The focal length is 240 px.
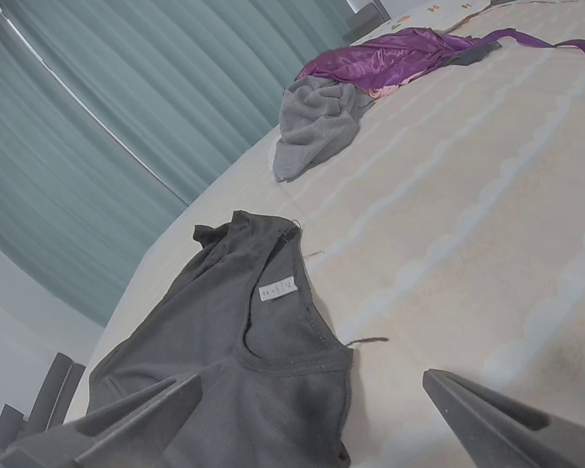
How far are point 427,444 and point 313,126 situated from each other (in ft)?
1.247

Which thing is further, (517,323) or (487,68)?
(487,68)

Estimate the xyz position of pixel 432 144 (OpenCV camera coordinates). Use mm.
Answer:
(143, -95, 222)

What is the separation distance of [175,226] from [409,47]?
1120 mm

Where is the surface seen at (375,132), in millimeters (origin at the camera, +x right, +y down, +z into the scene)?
(118, -148, 329)

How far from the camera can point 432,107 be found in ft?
0.912

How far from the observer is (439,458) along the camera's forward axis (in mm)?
66

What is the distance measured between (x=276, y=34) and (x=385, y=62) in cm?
130.0

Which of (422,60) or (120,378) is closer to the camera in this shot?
(120,378)

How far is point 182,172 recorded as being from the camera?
5.199ft

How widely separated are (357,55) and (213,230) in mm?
452

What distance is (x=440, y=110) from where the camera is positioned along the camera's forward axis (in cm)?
25.9

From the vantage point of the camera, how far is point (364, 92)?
44.5 centimetres

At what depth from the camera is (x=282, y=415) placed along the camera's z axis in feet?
0.403

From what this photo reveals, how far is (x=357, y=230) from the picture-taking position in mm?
209

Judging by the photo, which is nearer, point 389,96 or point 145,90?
point 389,96

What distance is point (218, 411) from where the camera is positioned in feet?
0.517

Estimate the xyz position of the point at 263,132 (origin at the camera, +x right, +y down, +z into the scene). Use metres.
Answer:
(-0.195, -0.682, 1.582)

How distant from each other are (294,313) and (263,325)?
1.46 inches

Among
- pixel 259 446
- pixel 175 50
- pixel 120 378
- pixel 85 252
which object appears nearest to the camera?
pixel 259 446

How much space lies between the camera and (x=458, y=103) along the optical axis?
0.802 feet

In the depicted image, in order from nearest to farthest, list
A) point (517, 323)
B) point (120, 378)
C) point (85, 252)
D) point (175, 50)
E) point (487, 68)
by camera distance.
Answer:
point (517, 323) → point (487, 68) → point (120, 378) → point (175, 50) → point (85, 252)

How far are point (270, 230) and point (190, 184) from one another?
1.524m
